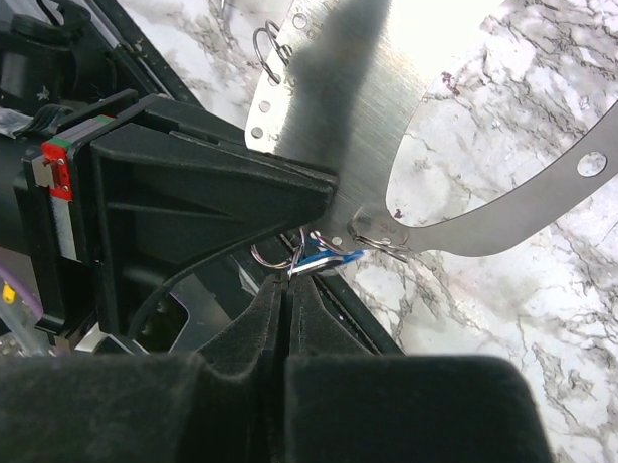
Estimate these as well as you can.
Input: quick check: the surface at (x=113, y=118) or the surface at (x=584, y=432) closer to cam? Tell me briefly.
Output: The surface at (x=113, y=118) is nearer.
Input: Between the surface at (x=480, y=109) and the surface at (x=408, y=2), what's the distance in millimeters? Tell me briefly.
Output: The distance is about 278 mm.
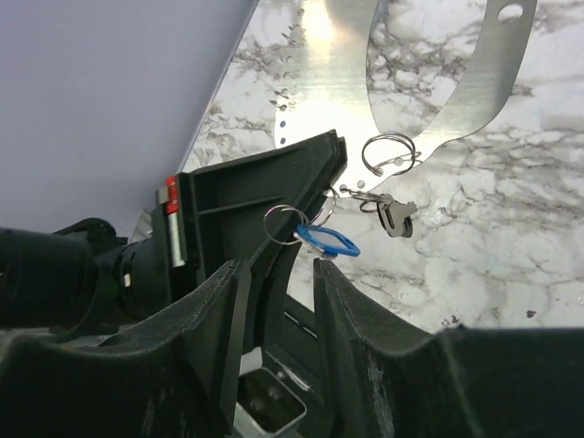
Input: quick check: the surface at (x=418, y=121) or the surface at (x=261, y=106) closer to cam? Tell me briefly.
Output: The surface at (x=418, y=121) is nearer.
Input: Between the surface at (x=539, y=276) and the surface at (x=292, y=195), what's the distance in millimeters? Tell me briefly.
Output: The distance is about 358 mm.
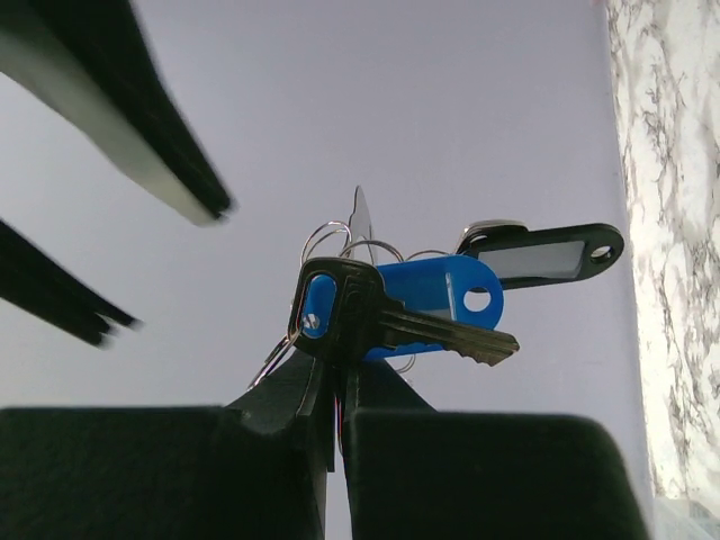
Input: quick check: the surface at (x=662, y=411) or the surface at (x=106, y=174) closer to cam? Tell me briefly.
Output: The surface at (x=662, y=411) is nearer.
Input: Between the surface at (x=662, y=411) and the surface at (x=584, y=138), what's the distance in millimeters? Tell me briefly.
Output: The distance is about 403 mm.
